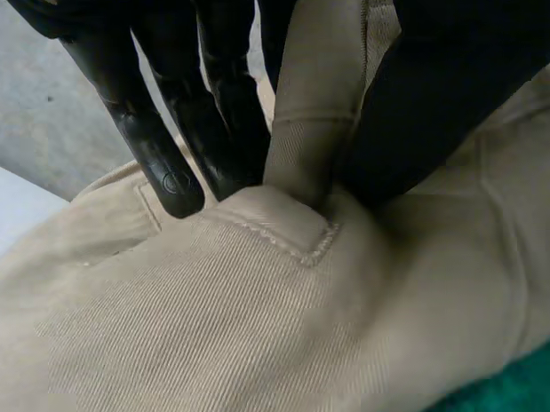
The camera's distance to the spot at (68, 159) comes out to 51.2 centimetres.
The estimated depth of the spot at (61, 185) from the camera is 51.8 centimetres.
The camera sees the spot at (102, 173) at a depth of 51.8 centimetres.
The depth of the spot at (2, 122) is 49.8 centimetres.
